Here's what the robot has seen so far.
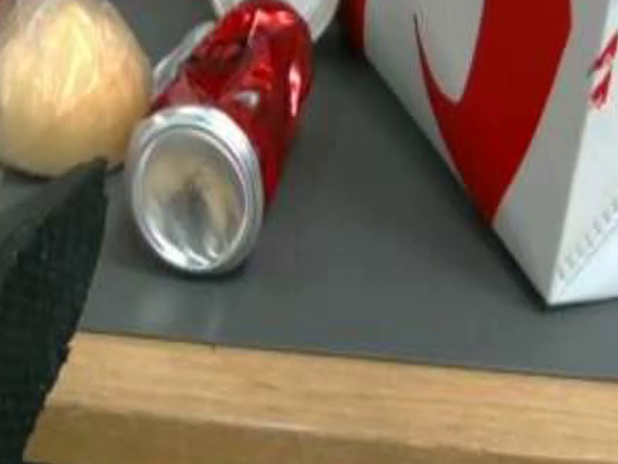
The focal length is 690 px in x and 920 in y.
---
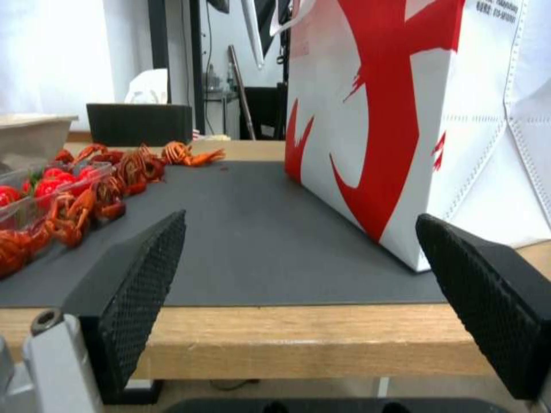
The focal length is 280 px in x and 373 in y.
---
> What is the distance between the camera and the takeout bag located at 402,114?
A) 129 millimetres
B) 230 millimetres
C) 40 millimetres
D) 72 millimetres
B)
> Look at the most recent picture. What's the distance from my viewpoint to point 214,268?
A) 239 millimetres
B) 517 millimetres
A)
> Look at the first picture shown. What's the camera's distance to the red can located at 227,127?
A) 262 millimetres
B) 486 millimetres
A)
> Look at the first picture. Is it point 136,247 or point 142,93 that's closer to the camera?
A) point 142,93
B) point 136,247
B)
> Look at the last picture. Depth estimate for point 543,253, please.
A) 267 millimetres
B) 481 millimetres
A)
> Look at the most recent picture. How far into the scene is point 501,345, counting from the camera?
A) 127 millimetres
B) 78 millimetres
B)
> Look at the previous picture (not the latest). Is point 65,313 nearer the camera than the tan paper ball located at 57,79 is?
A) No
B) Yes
B)
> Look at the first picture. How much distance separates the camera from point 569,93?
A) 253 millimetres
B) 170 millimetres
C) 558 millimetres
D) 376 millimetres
A)
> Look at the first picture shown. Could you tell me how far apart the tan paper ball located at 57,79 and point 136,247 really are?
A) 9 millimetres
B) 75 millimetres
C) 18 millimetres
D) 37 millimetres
B)
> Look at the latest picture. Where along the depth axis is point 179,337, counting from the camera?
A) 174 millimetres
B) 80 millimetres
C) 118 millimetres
A)
